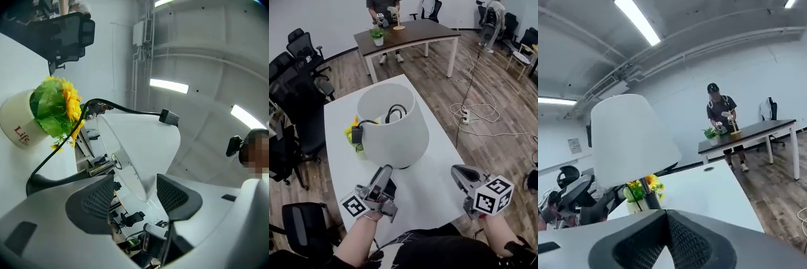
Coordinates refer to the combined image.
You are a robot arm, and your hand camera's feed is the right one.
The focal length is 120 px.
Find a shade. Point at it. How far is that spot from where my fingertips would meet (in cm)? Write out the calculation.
Where the fingertips would meet: at (658, 207), depth ≈ 10.7 cm
Shade: at (629, 138), depth ≈ 21.8 cm
Ahead = object depth - fingertip depth = 21.8 - 10.7 = 11.1 cm
Right of the fingertips ≈ -5.9 cm
Down from the fingertips ≈ -7.5 cm
Distance = √(ahead² + right² + down²) = √(11.1² + (-5.9)² + (-7.5)²) = 14.6 cm
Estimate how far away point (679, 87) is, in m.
3.123
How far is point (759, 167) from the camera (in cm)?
180.3
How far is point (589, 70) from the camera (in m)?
2.613
